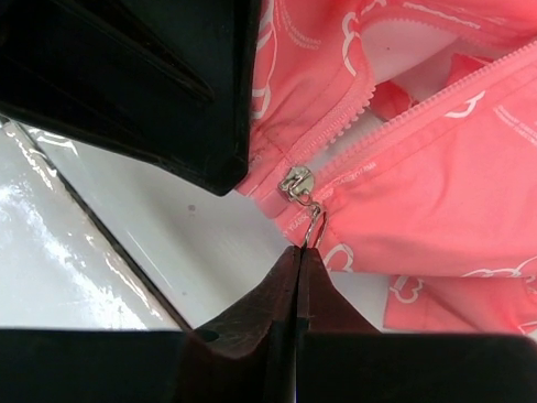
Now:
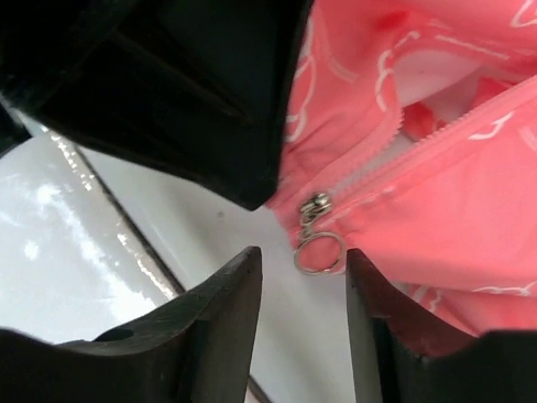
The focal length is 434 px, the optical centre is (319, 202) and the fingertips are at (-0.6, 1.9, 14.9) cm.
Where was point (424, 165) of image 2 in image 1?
[403, 142]
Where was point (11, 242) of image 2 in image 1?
out of view
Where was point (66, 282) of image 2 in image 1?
[30, 286]
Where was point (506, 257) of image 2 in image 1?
[496, 236]
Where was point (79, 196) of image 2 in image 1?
[40, 195]
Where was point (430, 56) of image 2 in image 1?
[399, 27]
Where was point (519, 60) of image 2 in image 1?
[492, 30]
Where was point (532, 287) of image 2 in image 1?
[523, 267]
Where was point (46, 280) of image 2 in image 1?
[9, 284]
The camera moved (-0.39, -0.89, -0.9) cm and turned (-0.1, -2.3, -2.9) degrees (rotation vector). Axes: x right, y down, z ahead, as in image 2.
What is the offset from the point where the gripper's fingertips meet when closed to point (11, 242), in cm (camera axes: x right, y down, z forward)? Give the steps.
In image 1: out of view, so can't triangulate
Depth ≈ 25.9 cm
Right of the camera ≈ -18.7 cm
Down from the camera ≈ 2.4 cm
From the fingertips = (right, down, depth) - fingertips = (-18.7, 2.4, 25.9) - (-0.6, 1.9, 14.9) = (-18.1, 0.5, 11.0) cm
Would the fingertips close on that exact spot? no
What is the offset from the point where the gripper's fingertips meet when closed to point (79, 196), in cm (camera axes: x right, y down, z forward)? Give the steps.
In image 1: (40, 195)
Lens distortion: small
With the camera's turn undone = (40, 195) rotated by (0.1, 2.3, 2.9) degrees = (65, 181)
Parallax in y = 181 - 196 = -15 px
Pixels from centre = 181 - 202 = -21 px
Depth = (focal length × move down - pixels from centre × move ahead) / parallax = (434 × (-0.89) - (-21) × (-0.9)) / (-15) = (-386.26 - 18.9) / (-15) = -405.16 / (-15) = 27.0 cm
Right of the camera ≈ -15.1 cm
Down from the camera ≈ -0.4 cm
From the fingertips = (right, down, depth) - fingertips = (-15.1, -0.4, 27.0) - (-0.6, 1.9, 14.9) = (-14.5, -2.3, 12.1) cm
Would the fingertips close on that exact spot? no
